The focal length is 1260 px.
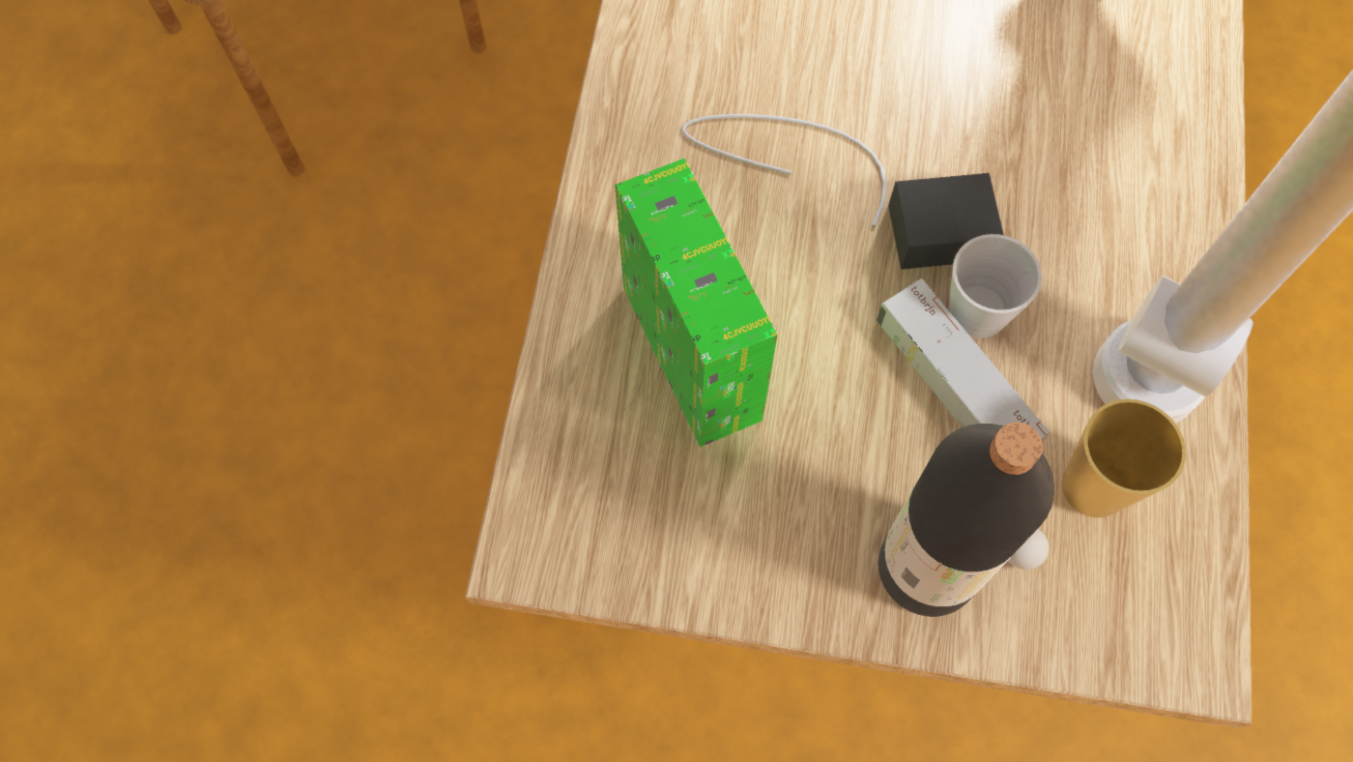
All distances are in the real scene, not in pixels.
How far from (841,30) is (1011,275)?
13.22 inches

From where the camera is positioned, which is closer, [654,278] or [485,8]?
[654,278]

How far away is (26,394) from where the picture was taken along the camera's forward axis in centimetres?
195.0

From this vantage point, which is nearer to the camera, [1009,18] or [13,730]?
[1009,18]

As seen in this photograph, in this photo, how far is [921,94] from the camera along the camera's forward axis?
50.37 inches

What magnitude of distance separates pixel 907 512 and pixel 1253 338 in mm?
1278

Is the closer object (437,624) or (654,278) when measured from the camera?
(654,278)

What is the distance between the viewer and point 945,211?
3.855 ft

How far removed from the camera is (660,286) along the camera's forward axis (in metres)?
1.007

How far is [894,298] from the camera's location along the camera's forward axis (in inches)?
45.22

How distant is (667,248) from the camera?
999mm

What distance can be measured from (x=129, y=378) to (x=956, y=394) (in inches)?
54.42

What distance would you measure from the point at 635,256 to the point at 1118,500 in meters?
0.446

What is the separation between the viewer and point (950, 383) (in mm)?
1116

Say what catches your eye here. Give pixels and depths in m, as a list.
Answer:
- cup (993,283): 1.181 m

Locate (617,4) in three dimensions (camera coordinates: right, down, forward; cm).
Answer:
(-6.2, -39.4, 132.2)

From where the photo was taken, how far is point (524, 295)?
2.015 meters

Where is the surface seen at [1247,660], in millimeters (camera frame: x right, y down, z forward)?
(479, 235, 1061)
